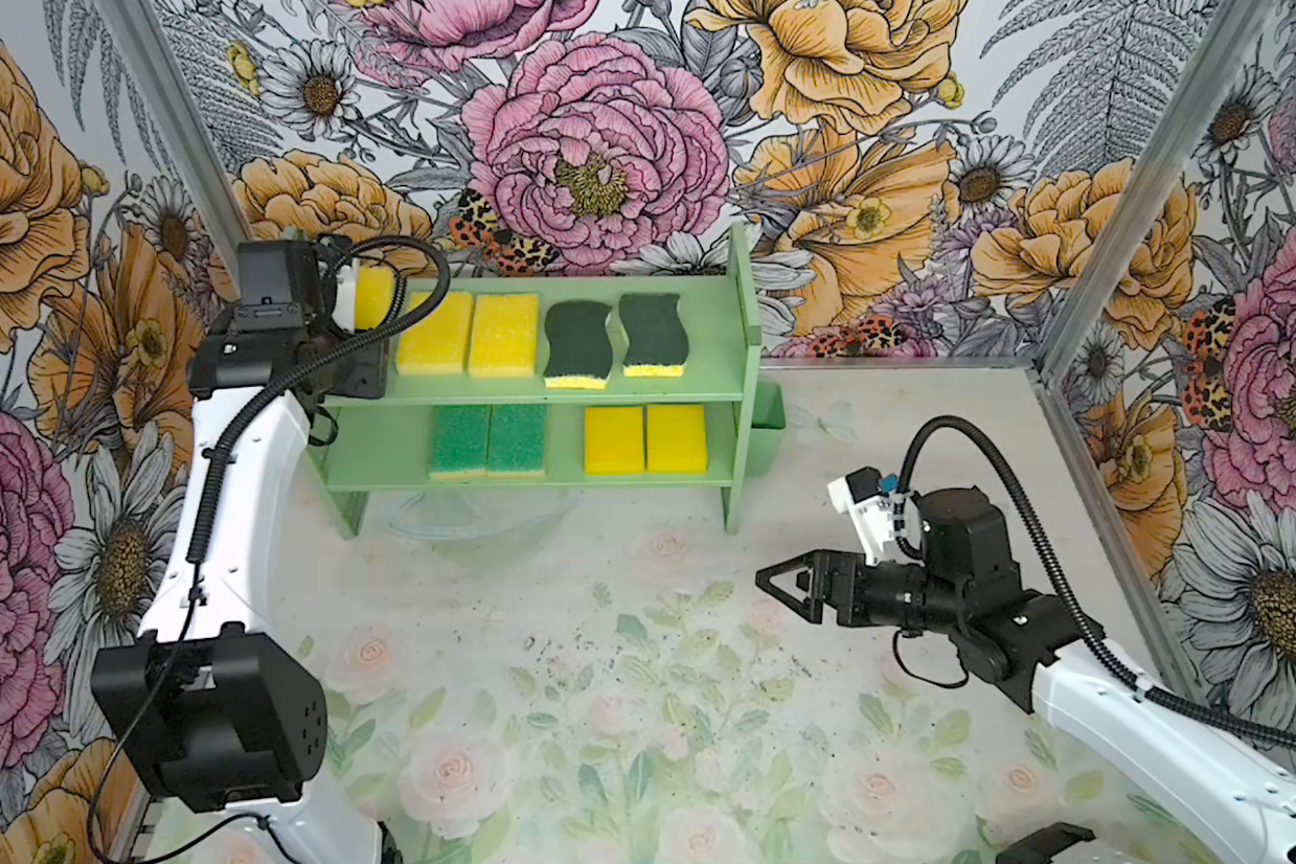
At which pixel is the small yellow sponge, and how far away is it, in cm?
(613, 434), 96.0 cm
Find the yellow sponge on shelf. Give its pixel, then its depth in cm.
(676, 434), 96.2 cm
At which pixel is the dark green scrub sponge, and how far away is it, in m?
(657, 348), 0.846 m
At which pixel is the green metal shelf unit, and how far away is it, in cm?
(508, 385), 83.4 cm
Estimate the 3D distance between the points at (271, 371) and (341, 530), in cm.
50.3
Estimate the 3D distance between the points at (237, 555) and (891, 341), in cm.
104.8
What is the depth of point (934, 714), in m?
0.89
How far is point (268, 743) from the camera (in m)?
0.47
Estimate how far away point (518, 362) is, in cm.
84.0
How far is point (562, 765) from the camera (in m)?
0.85
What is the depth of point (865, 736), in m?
0.88
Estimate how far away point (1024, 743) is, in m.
0.87
